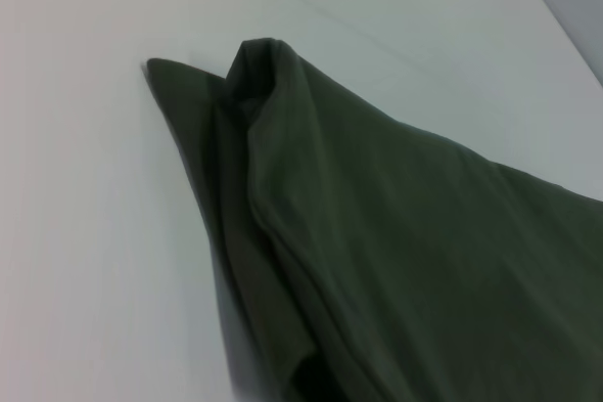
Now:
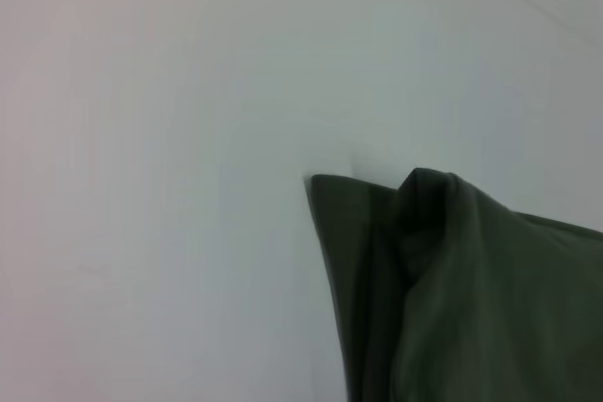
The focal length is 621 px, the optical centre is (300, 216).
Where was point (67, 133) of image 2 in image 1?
out of view
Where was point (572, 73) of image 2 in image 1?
[429, 110]
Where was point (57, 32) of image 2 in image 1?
out of view
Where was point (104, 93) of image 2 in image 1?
out of view
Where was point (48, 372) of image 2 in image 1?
out of view
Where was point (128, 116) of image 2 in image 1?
out of view
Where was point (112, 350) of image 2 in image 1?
out of view
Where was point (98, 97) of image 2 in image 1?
out of view
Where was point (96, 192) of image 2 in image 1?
out of view
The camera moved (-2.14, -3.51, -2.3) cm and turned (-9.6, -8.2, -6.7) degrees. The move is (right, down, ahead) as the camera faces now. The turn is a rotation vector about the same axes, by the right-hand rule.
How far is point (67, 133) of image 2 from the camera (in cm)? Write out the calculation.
Same point in image 1: out of view, so can't triangulate
Depth by eye ≈ 19.6 cm
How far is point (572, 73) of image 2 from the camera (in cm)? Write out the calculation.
Same point in image 1: (429, 110)
Lens distortion: small
With the camera's turn undone = (429, 110) rotated by (9.6, 8.2, 6.7) degrees = (552, 14)
Disparity in y = 14 - 73 = -59 px
Pixels from centre = 14 - 216 = -202 px
Depth = (focal length × move down - pixels from centre × move ahead) / disparity = (621 × (-3.51) - (-202) × (-2.3)) / (-59) = (-2179.71 - 464.6) / (-59) = -2644.31 / (-59) = 44.8 cm
